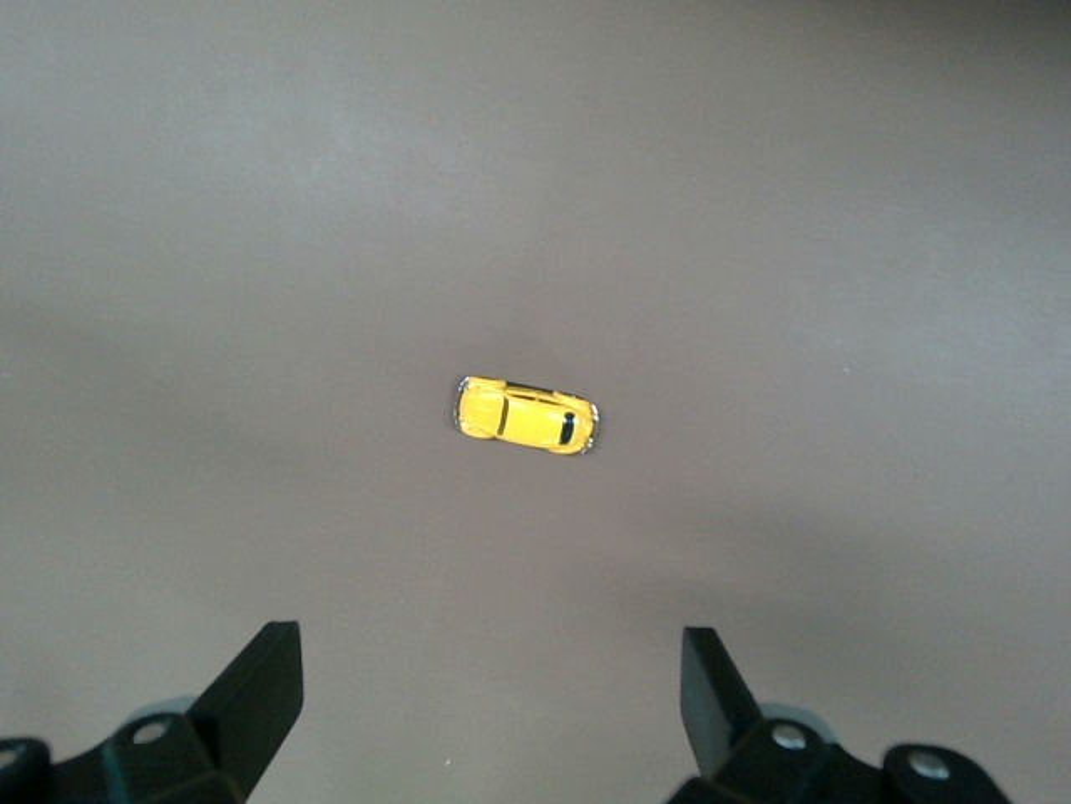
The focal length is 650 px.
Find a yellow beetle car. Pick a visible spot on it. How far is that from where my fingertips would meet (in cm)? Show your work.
Where the fingertips would meet: at (497, 640), depth ≈ 16.4 cm
Yellow beetle car: at (556, 422), depth ≈ 49.1 cm
Forward = object depth − fingertip depth = 49.1 − 16.4 = 32.7 cm
Right of the fingertips ≈ 2.3 cm
Down from the fingertips ≈ -4.6 cm
Total distance = √(forward² + right² + down²) = √(32.7² + 2.3² + (-4.6)²) = 33.1 cm
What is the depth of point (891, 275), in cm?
48.9
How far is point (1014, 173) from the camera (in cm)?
47.2
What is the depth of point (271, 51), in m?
0.49
